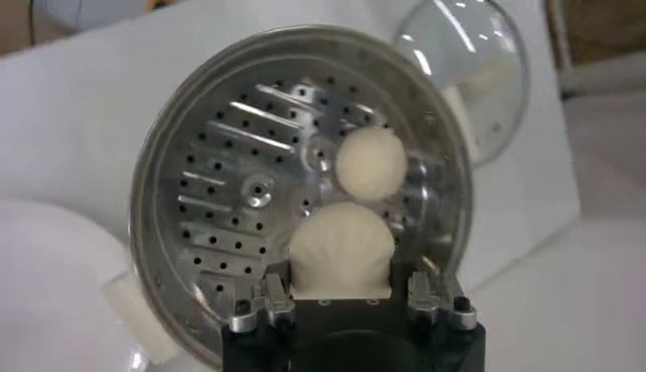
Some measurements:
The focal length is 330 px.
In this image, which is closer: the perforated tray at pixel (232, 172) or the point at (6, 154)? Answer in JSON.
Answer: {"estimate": "perforated tray at pixel (232, 172)"}
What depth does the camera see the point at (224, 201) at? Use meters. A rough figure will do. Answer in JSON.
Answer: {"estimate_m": 0.32}
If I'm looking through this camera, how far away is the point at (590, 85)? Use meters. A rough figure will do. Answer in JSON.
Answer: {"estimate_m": 1.12}
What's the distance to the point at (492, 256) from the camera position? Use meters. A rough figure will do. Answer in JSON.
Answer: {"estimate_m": 0.63}
